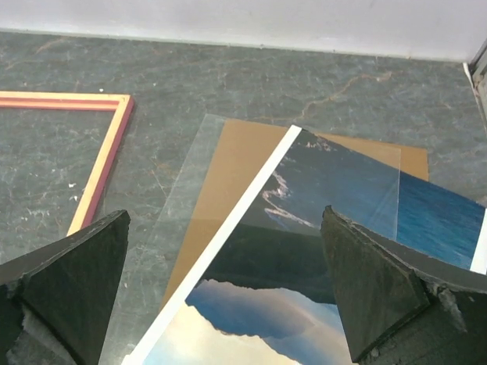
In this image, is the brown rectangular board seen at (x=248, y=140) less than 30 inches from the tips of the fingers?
Yes
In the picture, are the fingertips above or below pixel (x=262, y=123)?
Below
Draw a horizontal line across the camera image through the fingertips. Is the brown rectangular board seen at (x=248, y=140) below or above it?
Above
